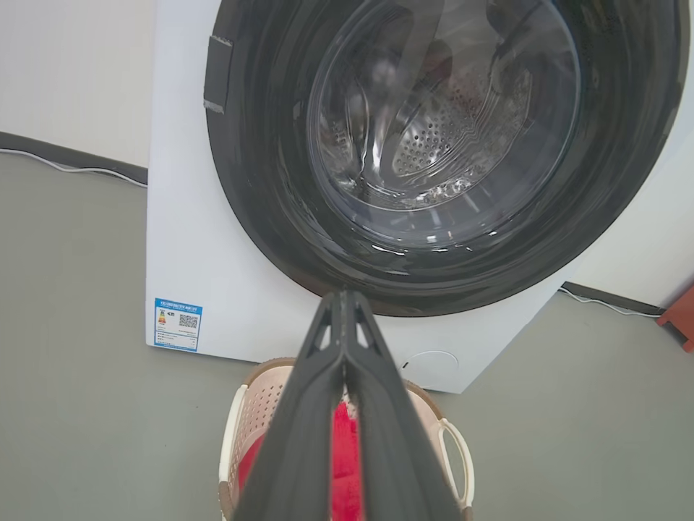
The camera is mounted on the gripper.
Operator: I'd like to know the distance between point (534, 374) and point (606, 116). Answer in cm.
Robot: about 58.4 centimetres
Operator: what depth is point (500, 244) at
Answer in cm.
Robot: about 42.9 centimetres
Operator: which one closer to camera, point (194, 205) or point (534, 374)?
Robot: point (194, 205)
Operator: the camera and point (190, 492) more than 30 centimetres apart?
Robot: yes
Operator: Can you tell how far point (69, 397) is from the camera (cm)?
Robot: about 45.4 centimetres
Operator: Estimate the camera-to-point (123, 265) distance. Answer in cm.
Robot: about 64.8 centimetres
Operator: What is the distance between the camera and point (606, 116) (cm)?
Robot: about 35.5 centimetres
